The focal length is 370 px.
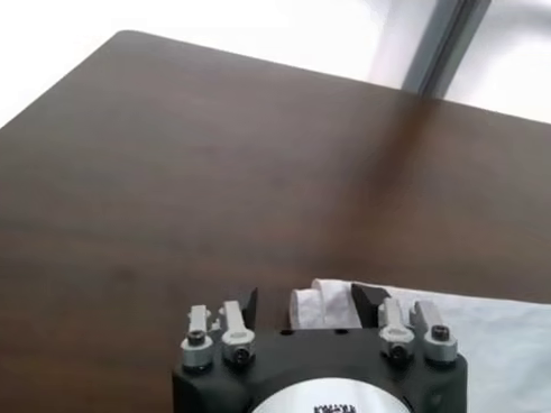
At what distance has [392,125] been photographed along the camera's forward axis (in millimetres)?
475

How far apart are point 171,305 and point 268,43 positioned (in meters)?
0.63

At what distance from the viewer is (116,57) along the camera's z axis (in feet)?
1.54

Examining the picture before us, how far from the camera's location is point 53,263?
0.758 feet

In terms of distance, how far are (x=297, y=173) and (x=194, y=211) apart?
0.376 feet

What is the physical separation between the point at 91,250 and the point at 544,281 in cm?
36.4

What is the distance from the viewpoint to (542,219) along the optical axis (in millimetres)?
382

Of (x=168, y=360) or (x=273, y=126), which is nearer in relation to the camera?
(x=168, y=360)

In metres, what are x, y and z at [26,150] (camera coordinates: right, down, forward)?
(-0.200, -0.045, 0.305)

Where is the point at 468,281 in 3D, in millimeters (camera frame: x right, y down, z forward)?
(158, 61, 293)

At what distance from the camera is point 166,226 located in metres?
0.27

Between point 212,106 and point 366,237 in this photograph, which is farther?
point 212,106

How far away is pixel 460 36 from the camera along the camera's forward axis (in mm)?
697

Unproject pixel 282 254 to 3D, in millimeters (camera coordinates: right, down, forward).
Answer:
(5, 35, 275)

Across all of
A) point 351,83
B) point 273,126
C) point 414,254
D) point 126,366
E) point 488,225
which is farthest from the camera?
point 351,83

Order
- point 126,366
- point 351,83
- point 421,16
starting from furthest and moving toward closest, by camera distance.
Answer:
point 421,16
point 351,83
point 126,366

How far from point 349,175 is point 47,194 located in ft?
0.85

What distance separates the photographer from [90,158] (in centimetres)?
31.3

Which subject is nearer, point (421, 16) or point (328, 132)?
point (328, 132)

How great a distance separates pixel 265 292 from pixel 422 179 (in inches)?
9.42

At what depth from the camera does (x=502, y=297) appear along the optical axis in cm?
28.6

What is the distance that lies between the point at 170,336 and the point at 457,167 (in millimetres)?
371

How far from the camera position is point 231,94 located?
0.45 m
